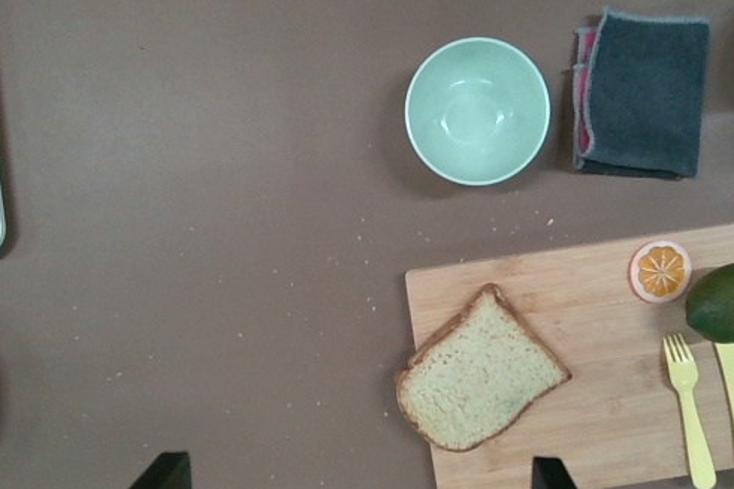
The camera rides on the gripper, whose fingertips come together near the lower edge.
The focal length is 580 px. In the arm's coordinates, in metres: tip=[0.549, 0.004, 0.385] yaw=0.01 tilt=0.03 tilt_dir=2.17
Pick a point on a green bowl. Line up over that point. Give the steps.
Green bowl: pixel (479, 100)
Spot straight below the gripper: (394, 284)
Gap right in the picture ≈ 0.078 m
Gap up in the picture ≈ 0.165 m
Picture right, in the arm's axes = (cos(yaw), sin(yaw)) = (cos(0.01), sin(0.01)) = (1.000, 0.010)
Picture up, in the arm's axes = (-sin(yaw), cos(yaw)) = (-0.010, 1.000)
Move = gap right · picture right + gap up · picture up = 0.078 · (1.000, 0.010) + 0.165 · (-0.010, 1.000) = (0.076, 0.166) m
Target = tip + move = (0.549, 0.004) + (0.076, 0.166) = (0.625, 0.170) m
Distance to move = √(0.076² + 0.166²) = 0.183 m
Lined up to begin with (within 0.02 m)? 0.183 ≥ 0.02, so no
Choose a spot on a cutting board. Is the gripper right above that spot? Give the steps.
Cutting board: pixel (607, 422)
Spot straight below the gripper: (394, 284)
Gap right in the picture ≈ 0.202 m
Gap up in the picture ≈ -0.135 m
Picture right, in the arm's axes = (cos(yaw), sin(yaw)) = (cos(0.01), sin(0.01)) = (1.000, 0.010)
Picture up, in the arm's axes = (-sin(yaw), cos(yaw)) = (-0.010, 1.000)
Move = gap right · picture right + gap up · picture up = 0.202 · (1.000, 0.010) + (-0.135) · (-0.010, 1.000) = (0.203, -0.133) m
Target = tip + move = (0.549, 0.004) + (0.203, -0.133) = (0.752, -0.129) m
Distance to move = √(0.203² + (-0.133)²) = 0.243 m
Lined up (within 0.02 m)? 0.243 ≥ 0.02, so no
